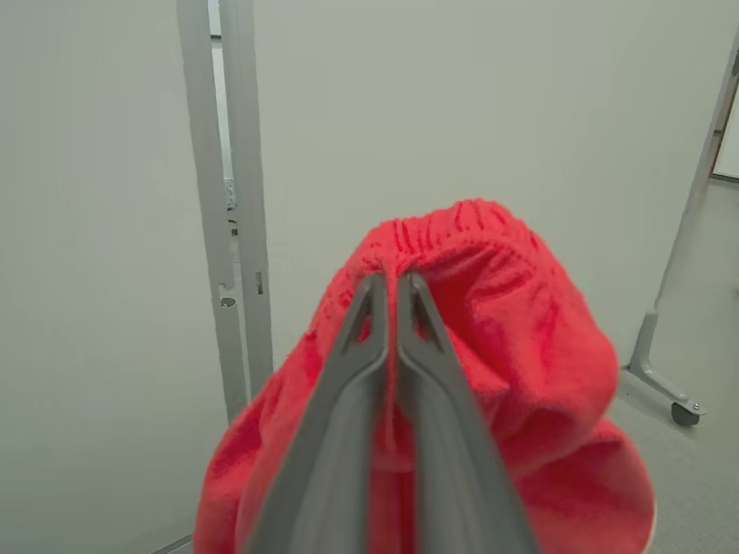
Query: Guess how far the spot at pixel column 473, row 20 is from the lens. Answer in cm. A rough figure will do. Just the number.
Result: 53
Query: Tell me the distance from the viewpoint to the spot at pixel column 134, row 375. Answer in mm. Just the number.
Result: 563
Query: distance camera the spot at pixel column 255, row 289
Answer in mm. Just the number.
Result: 591
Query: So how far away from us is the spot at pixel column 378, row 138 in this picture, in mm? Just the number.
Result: 520
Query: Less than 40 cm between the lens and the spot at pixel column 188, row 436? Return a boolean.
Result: false
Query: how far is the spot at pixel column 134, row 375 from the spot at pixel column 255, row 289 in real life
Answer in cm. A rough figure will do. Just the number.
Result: 18
